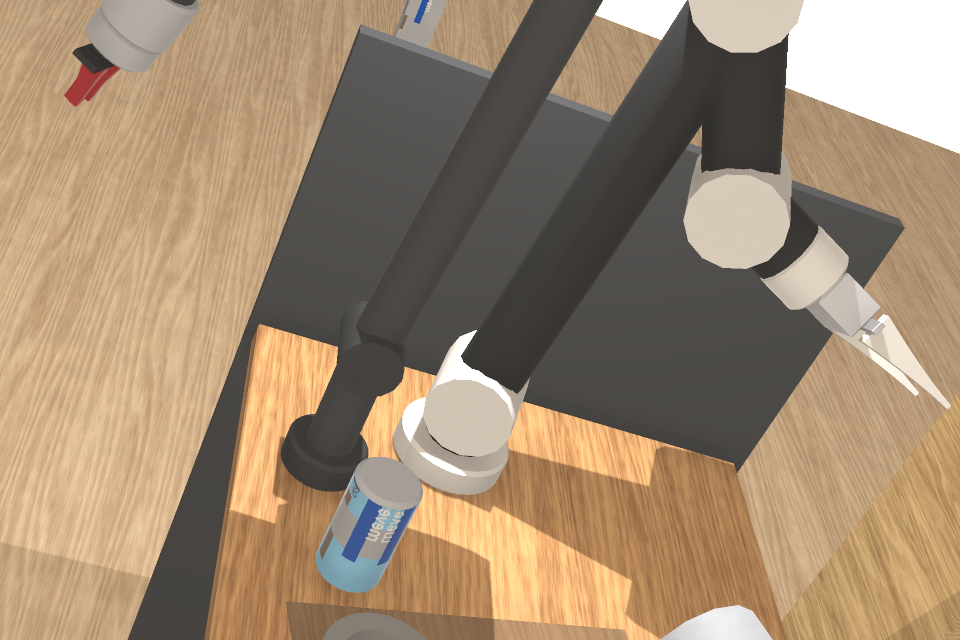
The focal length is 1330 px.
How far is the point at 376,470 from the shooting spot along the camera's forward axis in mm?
1213

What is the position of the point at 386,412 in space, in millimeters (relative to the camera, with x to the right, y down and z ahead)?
(-104, 103, 1488)

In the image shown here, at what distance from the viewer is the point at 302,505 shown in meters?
1.32

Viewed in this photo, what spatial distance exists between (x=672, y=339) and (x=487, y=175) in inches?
19.01

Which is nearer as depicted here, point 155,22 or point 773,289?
point 155,22

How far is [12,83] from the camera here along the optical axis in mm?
3352

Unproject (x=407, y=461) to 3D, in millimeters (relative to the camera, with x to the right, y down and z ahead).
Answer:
(-77, 151, 1419)

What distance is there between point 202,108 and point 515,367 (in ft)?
8.16

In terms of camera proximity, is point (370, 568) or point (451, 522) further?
point (451, 522)

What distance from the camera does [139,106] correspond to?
138.05 inches

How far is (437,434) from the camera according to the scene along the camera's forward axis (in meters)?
1.39

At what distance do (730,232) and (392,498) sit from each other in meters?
0.39

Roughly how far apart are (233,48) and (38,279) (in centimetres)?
141.2

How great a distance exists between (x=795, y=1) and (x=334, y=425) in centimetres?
58.8

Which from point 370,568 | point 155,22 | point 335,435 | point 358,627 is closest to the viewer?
point 155,22

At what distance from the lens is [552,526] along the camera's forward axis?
1445 millimetres

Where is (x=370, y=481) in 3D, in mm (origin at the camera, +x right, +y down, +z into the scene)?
(-98, 145, 1198)

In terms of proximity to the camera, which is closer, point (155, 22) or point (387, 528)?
point (155, 22)

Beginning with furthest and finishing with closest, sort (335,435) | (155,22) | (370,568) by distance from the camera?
(335,435)
(370,568)
(155,22)

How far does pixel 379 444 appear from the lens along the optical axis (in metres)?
1.44

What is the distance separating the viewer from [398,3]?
4779mm

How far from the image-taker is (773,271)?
124.6cm

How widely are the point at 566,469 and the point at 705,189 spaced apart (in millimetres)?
452
